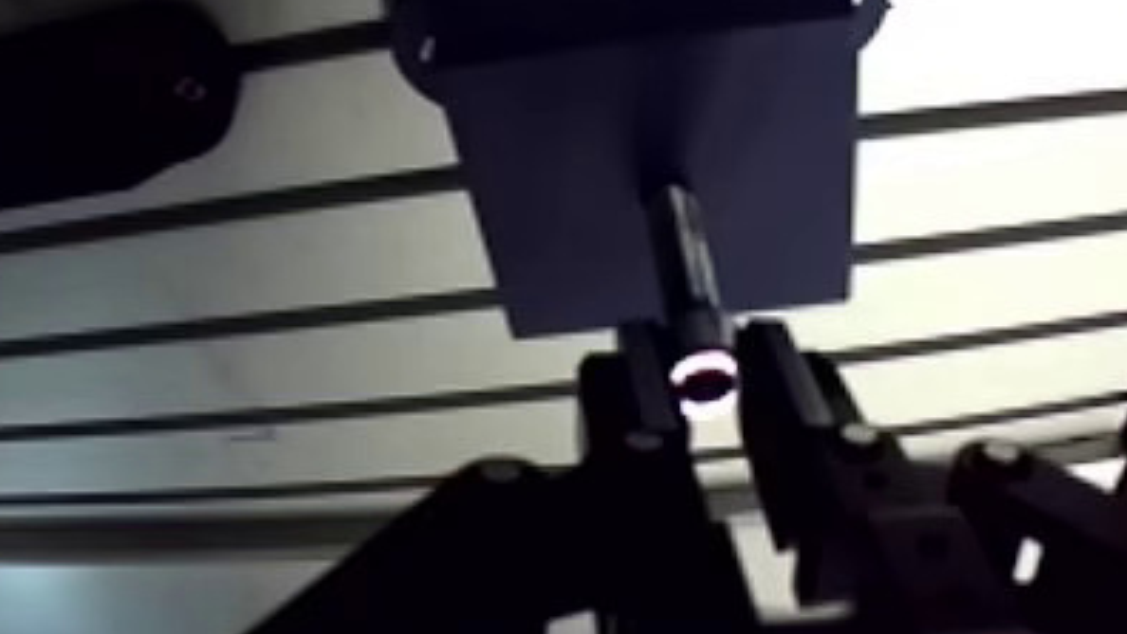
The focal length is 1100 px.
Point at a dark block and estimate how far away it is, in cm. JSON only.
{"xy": [633, 21], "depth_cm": 18.6}
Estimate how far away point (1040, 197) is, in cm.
29.9
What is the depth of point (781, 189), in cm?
20.5
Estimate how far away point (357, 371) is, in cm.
36.4
